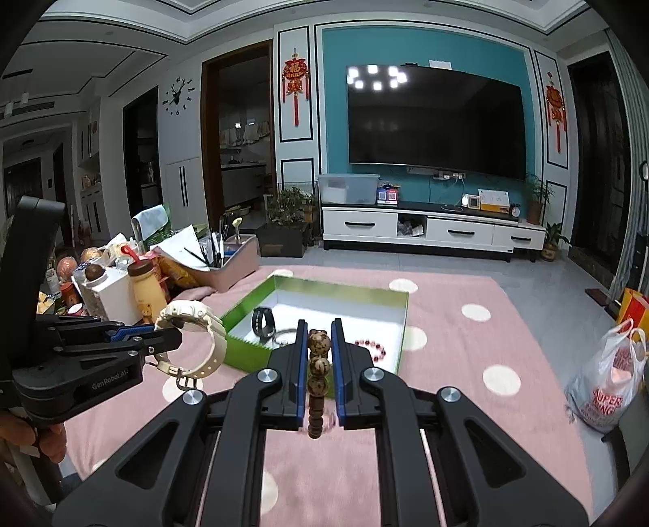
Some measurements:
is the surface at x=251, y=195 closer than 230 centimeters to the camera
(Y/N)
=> N
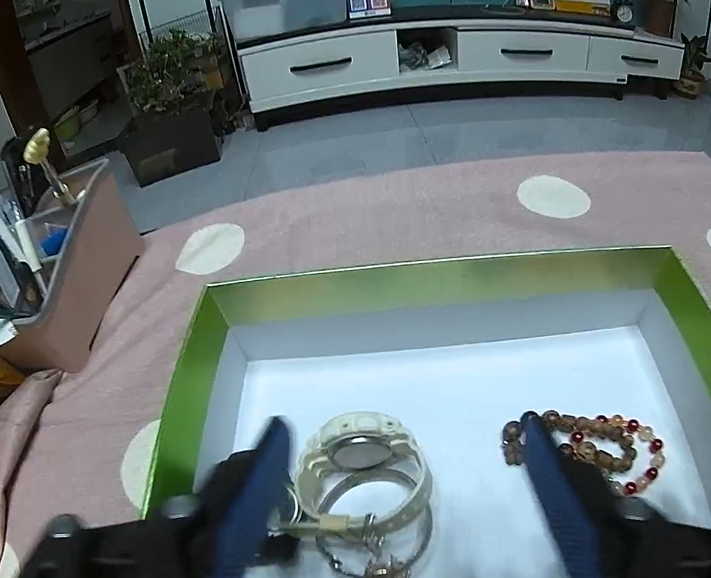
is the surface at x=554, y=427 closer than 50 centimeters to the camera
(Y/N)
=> Y
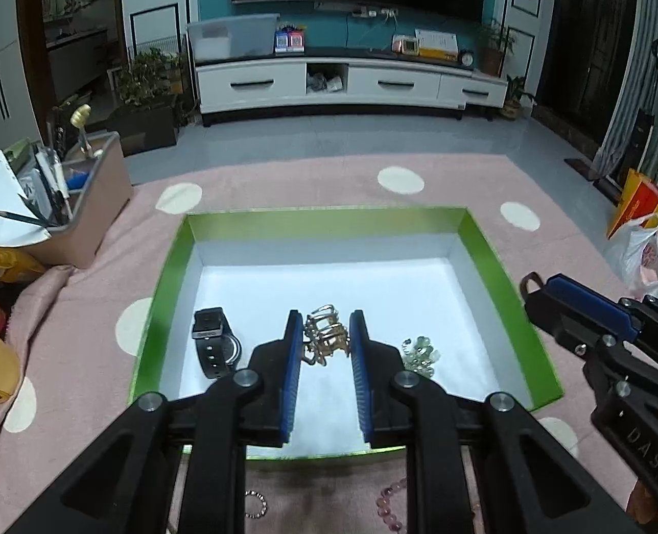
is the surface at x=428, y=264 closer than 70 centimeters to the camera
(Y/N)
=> Y
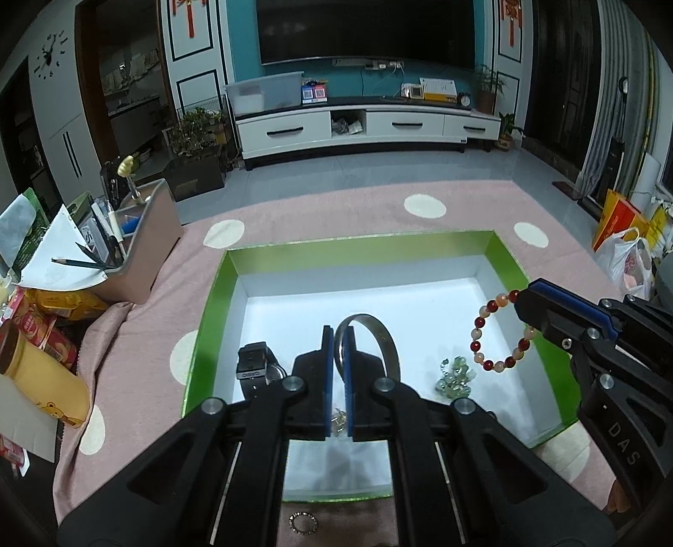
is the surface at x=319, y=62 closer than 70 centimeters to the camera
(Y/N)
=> N
